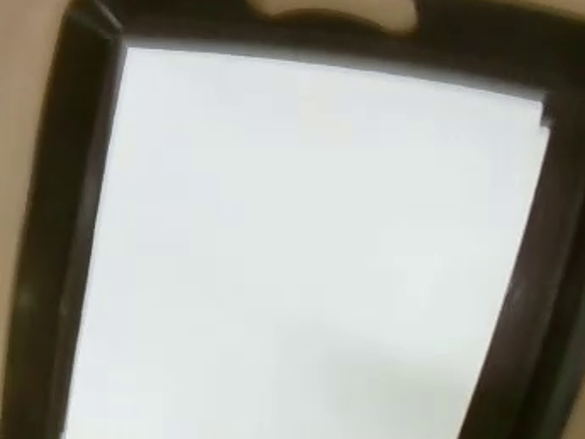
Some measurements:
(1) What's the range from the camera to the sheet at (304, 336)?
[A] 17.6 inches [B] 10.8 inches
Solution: [B]
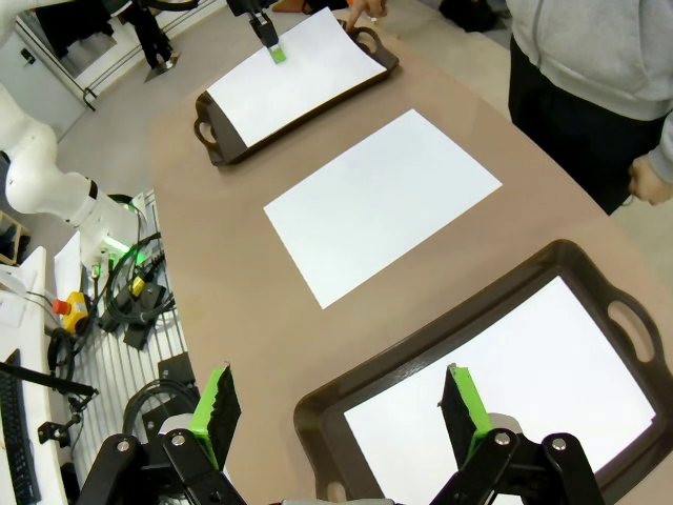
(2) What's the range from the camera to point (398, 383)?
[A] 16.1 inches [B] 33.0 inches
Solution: [A]
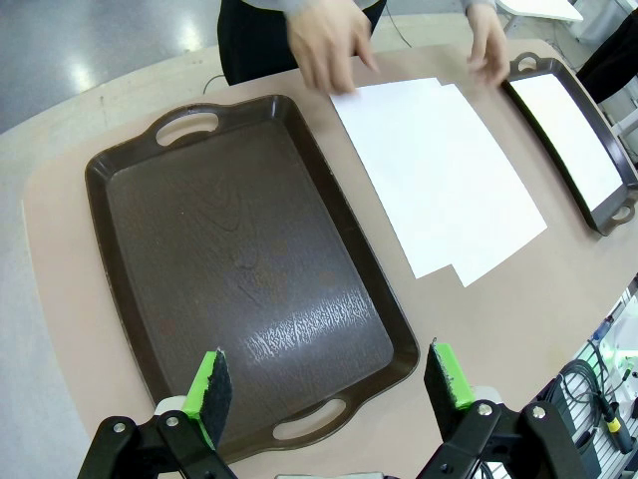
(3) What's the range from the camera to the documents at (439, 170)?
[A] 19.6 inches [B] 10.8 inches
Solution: [A]
